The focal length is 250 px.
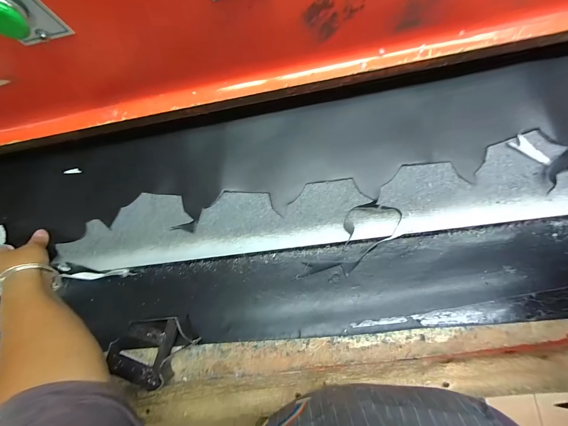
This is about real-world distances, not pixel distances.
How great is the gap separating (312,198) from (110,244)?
0.357 m

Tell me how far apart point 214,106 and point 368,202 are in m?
0.290

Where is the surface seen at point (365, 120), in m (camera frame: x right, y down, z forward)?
(0.135, -0.153, 0.413)

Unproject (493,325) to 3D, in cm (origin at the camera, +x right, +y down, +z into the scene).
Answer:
(31.0, 16.7, 36.9)

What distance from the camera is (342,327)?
15.35 inches

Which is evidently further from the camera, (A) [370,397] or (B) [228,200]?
(B) [228,200]

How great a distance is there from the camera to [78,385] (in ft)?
0.866

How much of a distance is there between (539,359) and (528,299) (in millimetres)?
80

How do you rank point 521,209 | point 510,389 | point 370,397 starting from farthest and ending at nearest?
point 521,209 > point 510,389 > point 370,397

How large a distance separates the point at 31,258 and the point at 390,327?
572 mm

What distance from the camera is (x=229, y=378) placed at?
15.37 inches

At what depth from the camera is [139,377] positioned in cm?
38.9

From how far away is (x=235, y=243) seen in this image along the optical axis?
1.357 ft

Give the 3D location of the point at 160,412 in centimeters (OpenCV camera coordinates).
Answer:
(-17.8, 28.8, 36.0)

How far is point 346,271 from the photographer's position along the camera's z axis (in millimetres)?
419

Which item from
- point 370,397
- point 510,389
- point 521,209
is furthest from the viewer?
point 521,209

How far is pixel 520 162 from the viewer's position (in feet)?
1.236

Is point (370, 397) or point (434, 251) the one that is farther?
point (434, 251)

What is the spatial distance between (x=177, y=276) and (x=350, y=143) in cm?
37.9

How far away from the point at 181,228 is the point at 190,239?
0.024 m

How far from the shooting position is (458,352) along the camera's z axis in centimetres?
36.7

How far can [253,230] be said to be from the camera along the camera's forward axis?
41.3 centimetres
